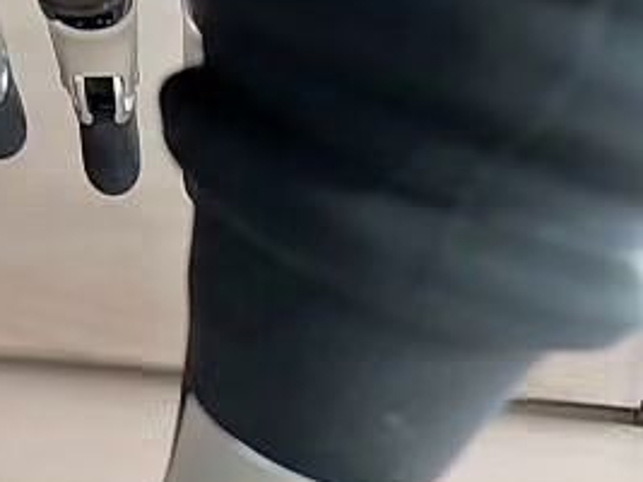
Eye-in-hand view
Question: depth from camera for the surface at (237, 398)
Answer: Depth: 6.9 centimeters.

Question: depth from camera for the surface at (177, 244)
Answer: Depth: 43.3 centimeters.

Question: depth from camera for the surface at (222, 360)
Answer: Depth: 6.9 centimeters.

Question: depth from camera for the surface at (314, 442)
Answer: Depth: 6.7 centimeters.

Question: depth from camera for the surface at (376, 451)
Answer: Depth: 6.8 centimeters.

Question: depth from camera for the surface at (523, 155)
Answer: Depth: 5.9 centimeters.

